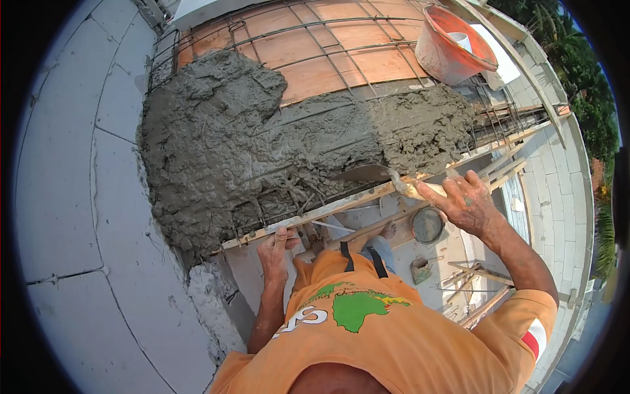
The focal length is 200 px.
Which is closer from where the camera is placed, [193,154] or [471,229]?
[471,229]

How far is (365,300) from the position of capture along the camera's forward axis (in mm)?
280

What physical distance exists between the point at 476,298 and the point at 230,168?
5.964 meters

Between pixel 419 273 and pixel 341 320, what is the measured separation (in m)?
3.525

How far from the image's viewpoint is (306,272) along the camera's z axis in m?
0.525

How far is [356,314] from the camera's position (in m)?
0.245

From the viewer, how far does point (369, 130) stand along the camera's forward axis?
1.306ft

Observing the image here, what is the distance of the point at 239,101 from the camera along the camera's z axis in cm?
38.8

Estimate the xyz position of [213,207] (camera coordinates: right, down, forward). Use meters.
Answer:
(-0.235, 0.021, 0.392)

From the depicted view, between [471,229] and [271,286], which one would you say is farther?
[271,286]

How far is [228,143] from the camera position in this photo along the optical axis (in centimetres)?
38.9

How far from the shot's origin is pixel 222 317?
36.9 centimetres

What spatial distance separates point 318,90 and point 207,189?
33.5 cm

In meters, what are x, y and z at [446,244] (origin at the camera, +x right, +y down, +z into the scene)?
(2.482, 0.929, 3.372)

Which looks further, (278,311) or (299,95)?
(299,95)

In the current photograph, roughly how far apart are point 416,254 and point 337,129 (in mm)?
3663

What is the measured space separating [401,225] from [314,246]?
629 millimetres

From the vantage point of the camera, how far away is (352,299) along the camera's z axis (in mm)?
291

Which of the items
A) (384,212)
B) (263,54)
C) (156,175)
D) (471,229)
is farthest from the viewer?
(384,212)

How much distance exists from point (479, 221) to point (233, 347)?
23.18 inches

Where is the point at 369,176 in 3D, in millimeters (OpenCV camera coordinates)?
(100, -43, 410)

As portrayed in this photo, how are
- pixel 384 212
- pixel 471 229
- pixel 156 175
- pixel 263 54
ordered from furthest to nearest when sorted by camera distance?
pixel 384 212, pixel 263 54, pixel 156 175, pixel 471 229

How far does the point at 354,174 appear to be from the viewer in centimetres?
41.6
